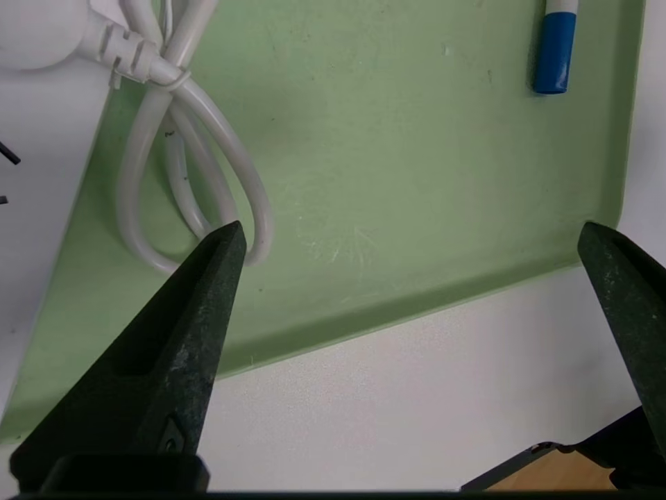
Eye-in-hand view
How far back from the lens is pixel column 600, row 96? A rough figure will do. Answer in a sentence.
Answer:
The depth of pixel column 600, row 96 is 0.26 metres.
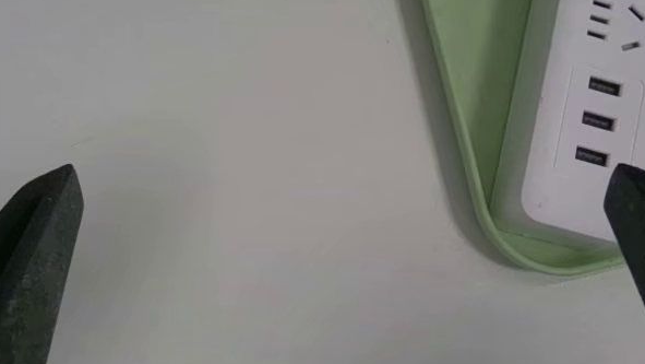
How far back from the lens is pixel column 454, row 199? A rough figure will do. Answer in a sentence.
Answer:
The depth of pixel column 454, row 199 is 0.30 metres.
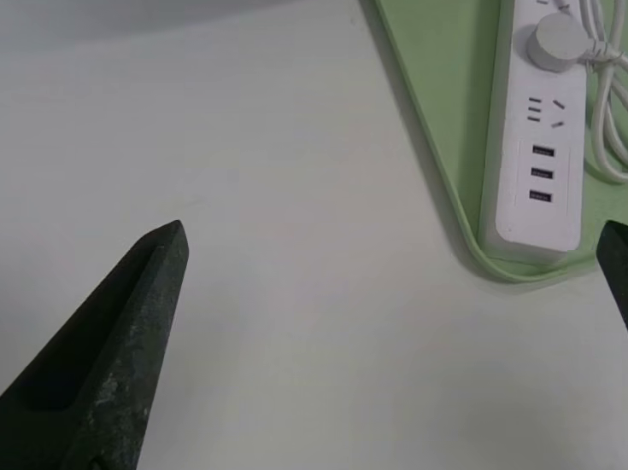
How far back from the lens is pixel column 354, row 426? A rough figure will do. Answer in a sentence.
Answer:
The depth of pixel column 354, row 426 is 0.29 metres.
